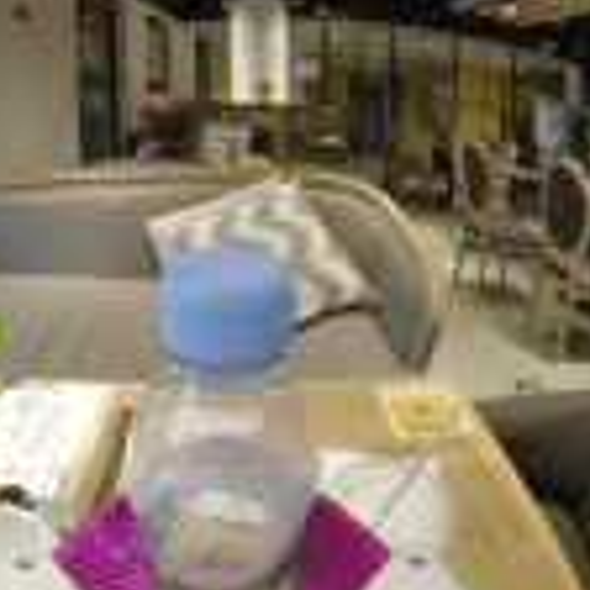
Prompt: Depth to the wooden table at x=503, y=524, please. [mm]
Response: 364 millimetres.

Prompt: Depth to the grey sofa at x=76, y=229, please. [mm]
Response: 1341 millimetres.

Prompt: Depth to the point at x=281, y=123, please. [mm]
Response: 4478 millimetres.

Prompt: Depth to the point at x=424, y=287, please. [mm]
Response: 1027 millimetres.

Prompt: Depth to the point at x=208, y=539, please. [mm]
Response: 89 millimetres.

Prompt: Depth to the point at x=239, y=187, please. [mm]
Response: 1387 millimetres.

